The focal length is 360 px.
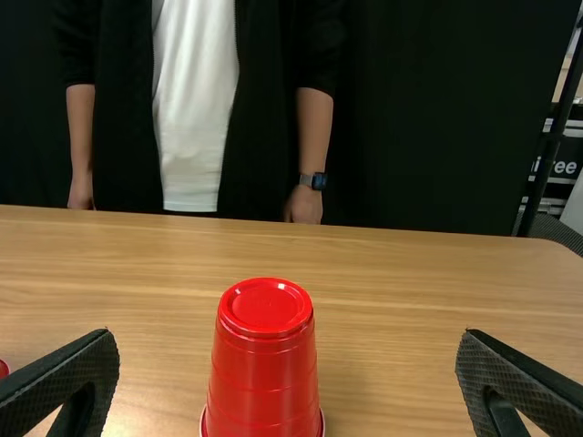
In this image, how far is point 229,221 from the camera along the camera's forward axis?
2.092 ft

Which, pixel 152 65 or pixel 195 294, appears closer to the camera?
pixel 195 294

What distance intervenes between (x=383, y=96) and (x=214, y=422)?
679mm

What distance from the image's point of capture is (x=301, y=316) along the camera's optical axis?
0.737 ft

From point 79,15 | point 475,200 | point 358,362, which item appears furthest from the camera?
point 475,200

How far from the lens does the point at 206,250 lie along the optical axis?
535 mm

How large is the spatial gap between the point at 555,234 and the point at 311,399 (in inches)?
79.80

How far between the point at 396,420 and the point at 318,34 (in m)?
0.600

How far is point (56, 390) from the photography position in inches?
2.83

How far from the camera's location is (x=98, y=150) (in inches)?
26.35

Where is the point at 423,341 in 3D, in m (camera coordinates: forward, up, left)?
(0.373, -0.129, -0.146)

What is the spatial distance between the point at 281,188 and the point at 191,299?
1.081 feet

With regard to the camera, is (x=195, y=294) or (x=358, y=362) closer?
(x=358, y=362)

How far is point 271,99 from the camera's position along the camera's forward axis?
0.630 meters

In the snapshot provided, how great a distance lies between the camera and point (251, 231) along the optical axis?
0.605m

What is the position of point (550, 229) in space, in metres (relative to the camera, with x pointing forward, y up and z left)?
(1.811, -0.051, -1.373)

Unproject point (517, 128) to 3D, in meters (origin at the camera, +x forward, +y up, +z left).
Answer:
(0.763, 0.200, -0.506)

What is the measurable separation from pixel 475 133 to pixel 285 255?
20.87 inches

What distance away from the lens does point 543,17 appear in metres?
0.687

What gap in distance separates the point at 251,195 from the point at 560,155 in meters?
2.137

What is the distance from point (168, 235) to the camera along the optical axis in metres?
0.575

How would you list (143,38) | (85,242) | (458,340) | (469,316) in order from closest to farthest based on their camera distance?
(458,340), (469,316), (85,242), (143,38)
